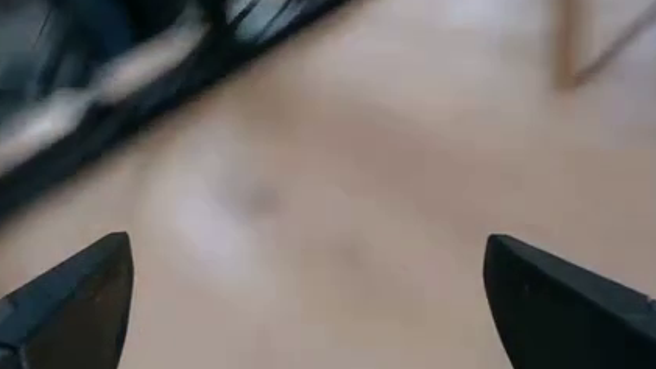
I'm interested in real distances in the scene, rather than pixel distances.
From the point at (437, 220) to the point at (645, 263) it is 5 in.
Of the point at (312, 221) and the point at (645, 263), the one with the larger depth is the point at (312, 221).
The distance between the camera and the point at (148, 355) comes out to 13 in.
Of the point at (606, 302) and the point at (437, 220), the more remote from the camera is the point at (437, 220).
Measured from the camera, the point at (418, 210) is 14 in away.
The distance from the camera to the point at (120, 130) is 20 in.
